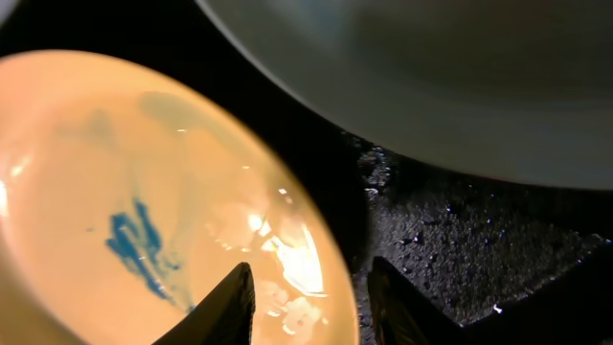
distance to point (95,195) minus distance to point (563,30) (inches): 2.2
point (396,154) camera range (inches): 3.9
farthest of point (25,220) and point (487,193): point (25,220)
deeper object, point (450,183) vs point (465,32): point (450,183)
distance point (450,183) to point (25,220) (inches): 7.4
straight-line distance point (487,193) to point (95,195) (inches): 5.9
